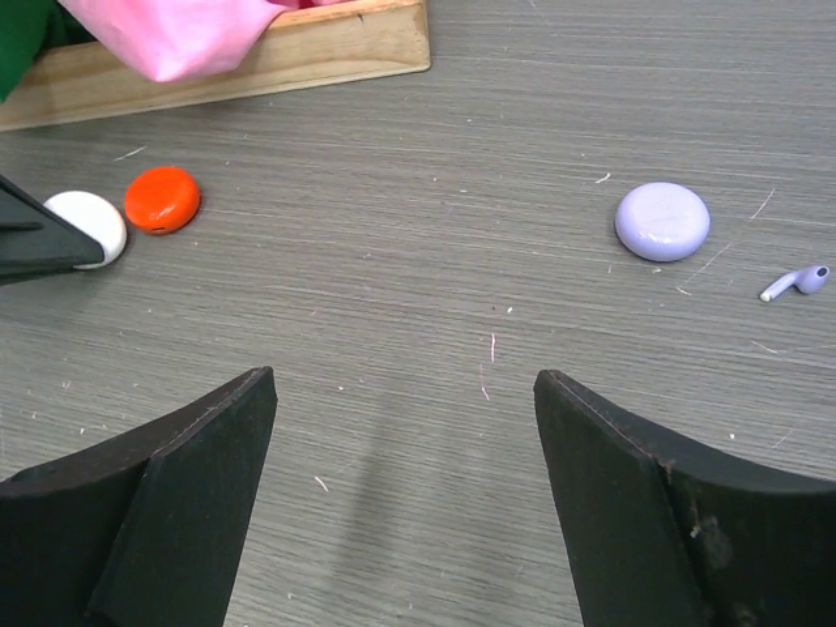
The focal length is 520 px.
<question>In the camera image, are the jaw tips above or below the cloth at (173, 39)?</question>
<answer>Below.</answer>
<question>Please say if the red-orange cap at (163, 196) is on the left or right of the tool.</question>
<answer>Left.</answer>
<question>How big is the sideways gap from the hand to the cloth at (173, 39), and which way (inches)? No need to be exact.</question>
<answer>Left by 6 in.</answer>
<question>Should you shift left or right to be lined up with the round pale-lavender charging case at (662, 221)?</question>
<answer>Right.</answer>
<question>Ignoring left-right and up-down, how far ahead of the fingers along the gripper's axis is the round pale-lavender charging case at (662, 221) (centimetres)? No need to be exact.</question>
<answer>About 14 cm.</answer>
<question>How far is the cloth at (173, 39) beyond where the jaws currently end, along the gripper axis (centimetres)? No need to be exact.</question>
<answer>About 26 cm.</answer>
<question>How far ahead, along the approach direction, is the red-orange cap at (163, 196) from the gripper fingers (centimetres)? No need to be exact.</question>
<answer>About 19 cm.</answer>
